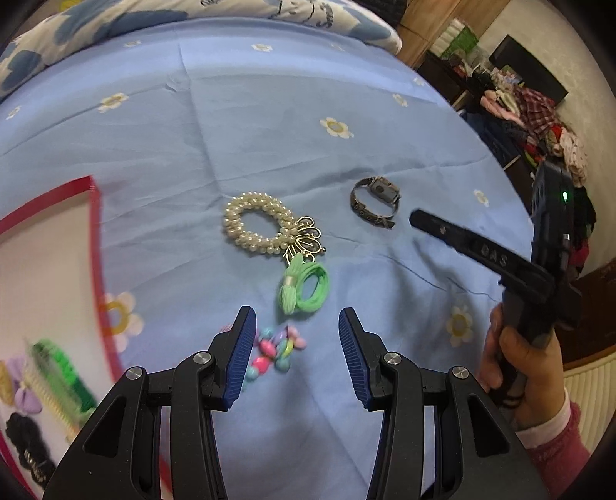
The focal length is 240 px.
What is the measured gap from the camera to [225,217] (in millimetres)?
193

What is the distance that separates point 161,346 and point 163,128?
22.7 cm

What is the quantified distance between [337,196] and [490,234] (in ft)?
1.032

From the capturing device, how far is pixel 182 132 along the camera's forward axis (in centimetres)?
21.6

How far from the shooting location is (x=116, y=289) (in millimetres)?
140

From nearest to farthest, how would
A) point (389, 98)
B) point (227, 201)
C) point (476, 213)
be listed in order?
point (227, 201) < point (476, 213) < point (389, 98)

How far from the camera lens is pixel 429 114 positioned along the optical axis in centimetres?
47.7

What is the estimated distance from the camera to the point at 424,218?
0.186 meters

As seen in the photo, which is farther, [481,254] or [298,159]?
[298,159]

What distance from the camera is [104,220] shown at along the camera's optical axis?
157 mm

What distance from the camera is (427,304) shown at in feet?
0.701

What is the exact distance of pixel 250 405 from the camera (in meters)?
0.136

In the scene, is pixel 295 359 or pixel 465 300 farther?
pixel 465 300

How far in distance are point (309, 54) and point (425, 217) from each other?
51.4 cm

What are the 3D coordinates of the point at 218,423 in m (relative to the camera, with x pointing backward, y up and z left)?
(-0.124, -0.115, 0.053)

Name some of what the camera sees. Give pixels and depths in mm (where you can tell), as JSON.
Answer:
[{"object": "green hair ties", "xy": [305, 287]}, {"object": "black scrunchie", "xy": [27, 442]}, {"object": "purple bow", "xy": [26, 397]}, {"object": "gold charm", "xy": [304, 240], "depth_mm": 203}, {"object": "green comb", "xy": [58, 379]}, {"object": "dark cabinet", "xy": [442, 69]}]

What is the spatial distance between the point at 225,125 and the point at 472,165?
0.540m

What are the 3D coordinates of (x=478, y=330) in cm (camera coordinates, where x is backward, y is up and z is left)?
(-21.3, -9.2, -21.8)
